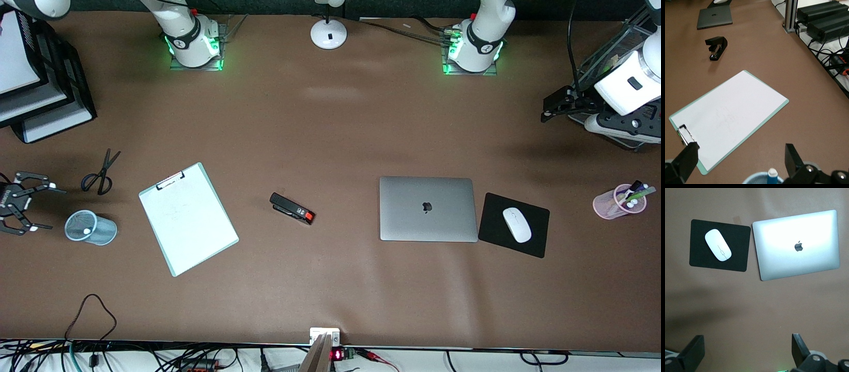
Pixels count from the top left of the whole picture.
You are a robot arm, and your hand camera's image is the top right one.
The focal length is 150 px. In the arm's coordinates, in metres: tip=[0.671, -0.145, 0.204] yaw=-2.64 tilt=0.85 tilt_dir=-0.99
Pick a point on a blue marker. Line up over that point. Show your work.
Blue marker: pixel (772, 173)
Spot straight below the gripper: (756, 183)
Offset right in the image ~ 0.033 m
Offset up in the image ~ -0.008 m (measured parallel to the ground, though from here the point appears above the landing spot)
Image right, in the arm's axes = (cos(yaw), sin(yaw)) = (cos(-2.64), sin(-2.64)) = (-0.877, -0.481)
Image up, in the arm's axes = (-sin(yaw), cos(yaw)) = (0.481, -0.877)
Move = offset right * image right + offset up * image up = 0.033 * (-0.877, -0.481) + (-0.008) * (0.481, -0.877) = (-0.033, -0.009) m
Target = tip + move = (0.671, -0.145) + (-0.033, -0.009) = (0.638, -0.154) m
Distance to move = sqrt((-0.033)**2 + (-0.009)**2) = 0.034 m
Already lined up (within 0.02 m)? 0.034 >= 0.02, so no
